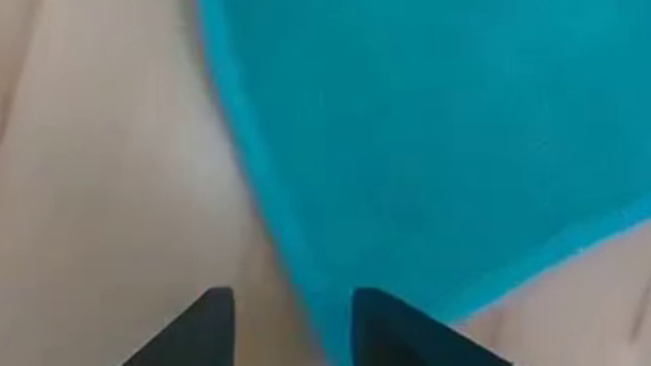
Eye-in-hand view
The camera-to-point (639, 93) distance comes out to 0.14 m.
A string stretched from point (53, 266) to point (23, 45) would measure 0.04 m.
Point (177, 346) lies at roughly 0.08 m from the camera.
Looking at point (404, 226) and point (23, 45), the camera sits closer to point (23, 45).
